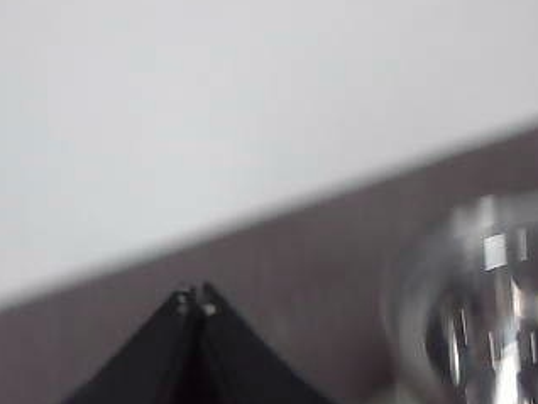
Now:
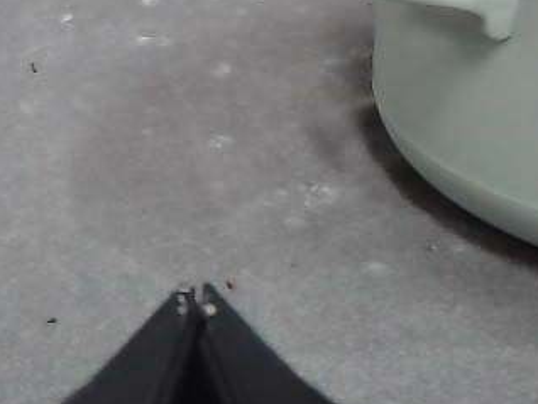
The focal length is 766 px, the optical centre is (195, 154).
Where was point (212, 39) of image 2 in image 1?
hidden
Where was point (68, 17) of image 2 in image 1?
hidden
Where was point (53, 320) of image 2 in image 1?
out of view
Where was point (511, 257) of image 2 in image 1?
out of view
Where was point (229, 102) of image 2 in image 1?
out of view
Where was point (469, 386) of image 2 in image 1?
out of view
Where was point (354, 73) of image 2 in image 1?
out of view
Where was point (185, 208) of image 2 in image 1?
out of view
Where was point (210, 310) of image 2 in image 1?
on the gripper
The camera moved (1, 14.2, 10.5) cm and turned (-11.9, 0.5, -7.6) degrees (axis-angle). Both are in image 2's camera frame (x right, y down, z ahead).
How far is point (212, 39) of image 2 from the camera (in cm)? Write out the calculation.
Same point in image 1: hidden, so can't triangulate
Depth by eye ≈ 50.9 cm
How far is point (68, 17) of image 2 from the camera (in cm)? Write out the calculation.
Same point in image 1: hidden, so can't triangulate
Depth by eye ≈ 57.4 cm
